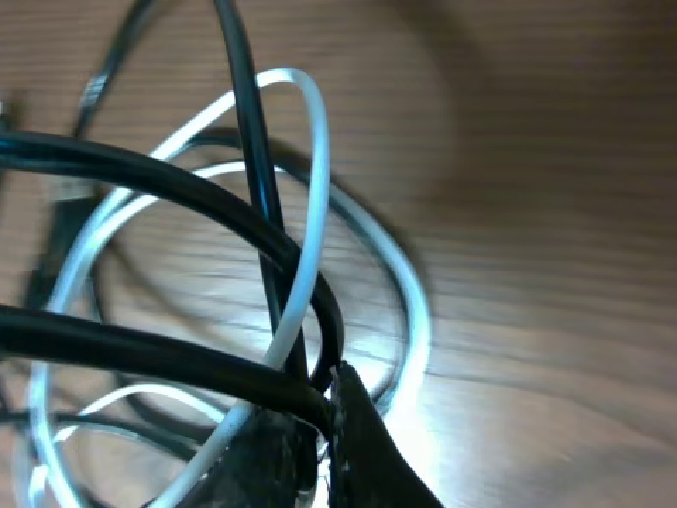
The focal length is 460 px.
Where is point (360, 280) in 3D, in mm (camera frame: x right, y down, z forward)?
(7, 9, 154)

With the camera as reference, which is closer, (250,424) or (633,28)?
(250,424)

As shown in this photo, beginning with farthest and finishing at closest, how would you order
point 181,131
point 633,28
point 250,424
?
point 181,131, point 633,28, point 250,424

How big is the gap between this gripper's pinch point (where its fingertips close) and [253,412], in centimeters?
2.1

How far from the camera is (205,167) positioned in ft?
0.511

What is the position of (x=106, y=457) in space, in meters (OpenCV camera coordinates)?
(-0.096, 0.085, 0.181)

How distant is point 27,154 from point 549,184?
0.133m

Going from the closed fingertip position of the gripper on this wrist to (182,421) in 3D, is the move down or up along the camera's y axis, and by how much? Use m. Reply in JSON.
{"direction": "down", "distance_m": 0.030}

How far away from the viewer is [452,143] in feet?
0.469

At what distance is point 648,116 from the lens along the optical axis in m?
0.134

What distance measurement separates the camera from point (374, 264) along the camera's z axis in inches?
5.99

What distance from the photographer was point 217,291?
162 millimetres

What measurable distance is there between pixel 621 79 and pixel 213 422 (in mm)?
172

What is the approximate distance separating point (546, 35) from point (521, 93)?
0.055 feet

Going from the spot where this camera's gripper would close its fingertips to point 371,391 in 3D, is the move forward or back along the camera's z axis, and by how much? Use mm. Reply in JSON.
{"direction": "forward", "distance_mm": 64}

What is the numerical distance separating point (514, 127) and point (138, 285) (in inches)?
5.47

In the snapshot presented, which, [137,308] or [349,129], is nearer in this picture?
[349,129]

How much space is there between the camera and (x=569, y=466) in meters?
0.152

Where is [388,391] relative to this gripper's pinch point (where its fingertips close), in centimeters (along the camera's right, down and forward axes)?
(2.5, 1.2, 6.3)

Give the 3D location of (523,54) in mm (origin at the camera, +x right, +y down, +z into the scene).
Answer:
(53, -58, 136)

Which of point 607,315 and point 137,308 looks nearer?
point 607,315

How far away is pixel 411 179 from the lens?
0.146 m

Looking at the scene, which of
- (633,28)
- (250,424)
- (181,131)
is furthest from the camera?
(181,131)

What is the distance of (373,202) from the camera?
14.9cm

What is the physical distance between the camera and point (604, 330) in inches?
5.67

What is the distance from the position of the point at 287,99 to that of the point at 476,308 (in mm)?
90

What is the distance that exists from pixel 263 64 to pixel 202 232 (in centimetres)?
6.1
